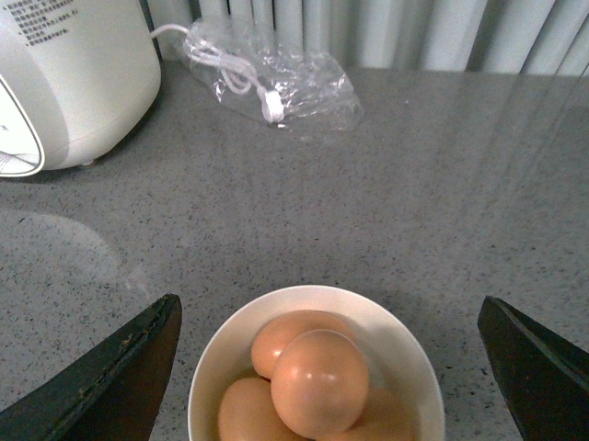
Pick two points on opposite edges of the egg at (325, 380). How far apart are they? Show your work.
Real size ≈ 4.2 cm
Opposite edges: (271, 395), (367, 370)
Size in the image = √((367 - 271)² + (395 - 370)²) = 99 px
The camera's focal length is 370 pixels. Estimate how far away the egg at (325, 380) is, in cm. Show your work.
Depth = focal length × real size / size in the image = 370 × 4.2 / 99 = 15.7 cm
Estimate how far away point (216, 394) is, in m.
0.181
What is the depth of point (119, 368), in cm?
7.1
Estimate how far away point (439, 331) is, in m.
0.239
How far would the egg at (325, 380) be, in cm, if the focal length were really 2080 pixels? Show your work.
Depth = focal length × real size / size in the image = 2080 × 4.2 / 99 = 88.2 cm
